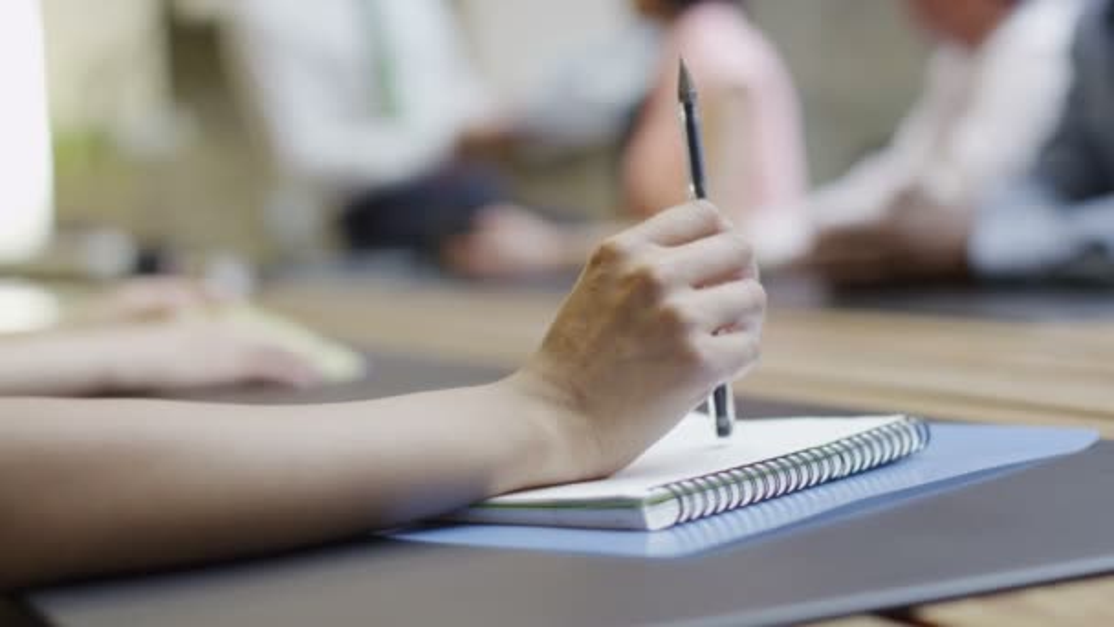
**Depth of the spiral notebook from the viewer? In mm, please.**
815

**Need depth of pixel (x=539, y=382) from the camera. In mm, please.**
851

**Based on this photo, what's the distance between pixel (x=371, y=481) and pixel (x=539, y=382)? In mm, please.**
89

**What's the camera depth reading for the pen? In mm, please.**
864

